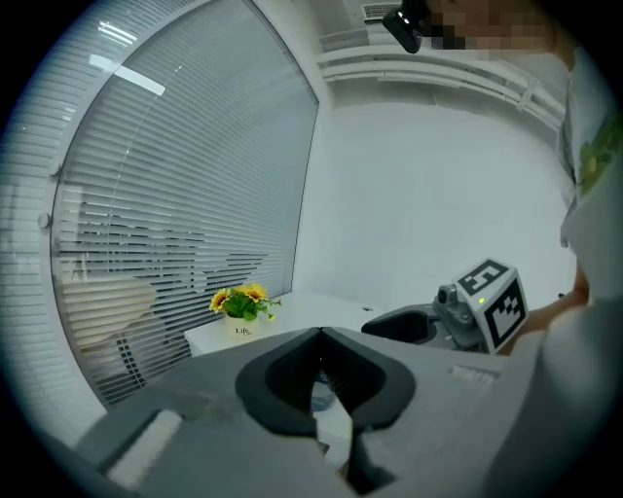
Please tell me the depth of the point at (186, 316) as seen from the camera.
~38.0 centimeters
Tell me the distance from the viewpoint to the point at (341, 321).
~62.0 centimeters
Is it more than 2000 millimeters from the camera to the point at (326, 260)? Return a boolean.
false
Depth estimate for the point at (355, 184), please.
~90.4 centimeters
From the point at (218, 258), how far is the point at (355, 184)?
~88.9 centimeters
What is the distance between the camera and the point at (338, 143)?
~94.6 centimeters
